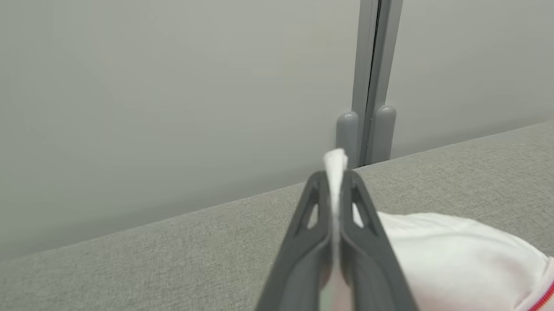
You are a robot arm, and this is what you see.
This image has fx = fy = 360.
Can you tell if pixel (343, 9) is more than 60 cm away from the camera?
no

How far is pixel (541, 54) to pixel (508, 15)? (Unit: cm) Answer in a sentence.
From pixel (541, 54) to pixel (508, 15) it is 13.8 cm.

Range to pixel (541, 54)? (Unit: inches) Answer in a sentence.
The z-distance from the camera to pixel (541, 54) is 23.1 in.

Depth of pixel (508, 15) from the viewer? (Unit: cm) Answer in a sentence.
Pixel (508, 15) has a depth from the camera of 52.4 cm.

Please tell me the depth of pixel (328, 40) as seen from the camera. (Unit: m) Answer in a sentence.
Relative to the camera, pixel (328, 40) sits at a depth of 0.493 m.

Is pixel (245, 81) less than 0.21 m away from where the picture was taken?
no

